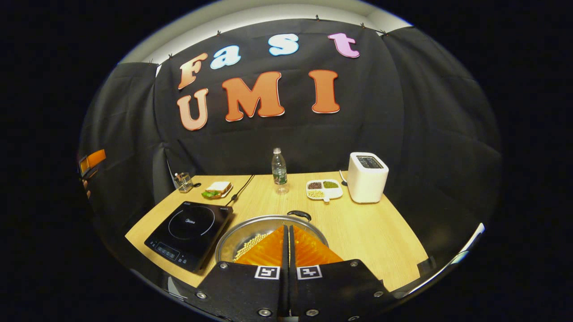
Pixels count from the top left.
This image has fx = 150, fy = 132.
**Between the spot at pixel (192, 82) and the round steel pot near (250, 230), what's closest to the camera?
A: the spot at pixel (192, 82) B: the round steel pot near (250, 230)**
B

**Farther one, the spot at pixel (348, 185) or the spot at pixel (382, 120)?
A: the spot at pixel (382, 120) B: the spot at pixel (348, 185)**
A

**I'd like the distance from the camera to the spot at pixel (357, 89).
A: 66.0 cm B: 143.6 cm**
A

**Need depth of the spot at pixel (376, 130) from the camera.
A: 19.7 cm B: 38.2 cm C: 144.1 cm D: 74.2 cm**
D

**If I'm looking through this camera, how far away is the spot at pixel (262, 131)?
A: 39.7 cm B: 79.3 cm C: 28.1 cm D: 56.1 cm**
B

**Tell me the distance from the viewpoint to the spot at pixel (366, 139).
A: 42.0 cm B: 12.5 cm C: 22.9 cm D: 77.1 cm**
D

